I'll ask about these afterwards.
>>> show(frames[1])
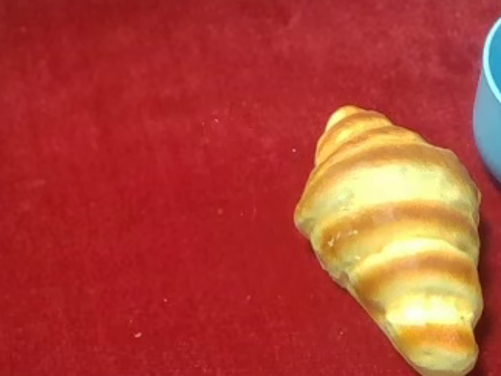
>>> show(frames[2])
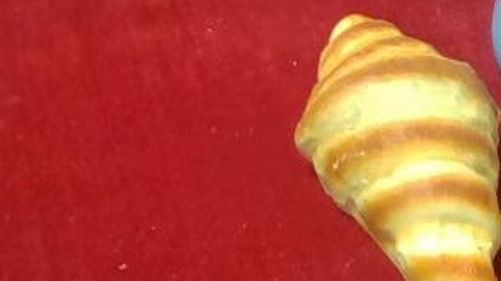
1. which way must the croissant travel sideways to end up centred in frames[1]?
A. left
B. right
A.
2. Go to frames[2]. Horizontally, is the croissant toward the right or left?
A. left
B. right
B.
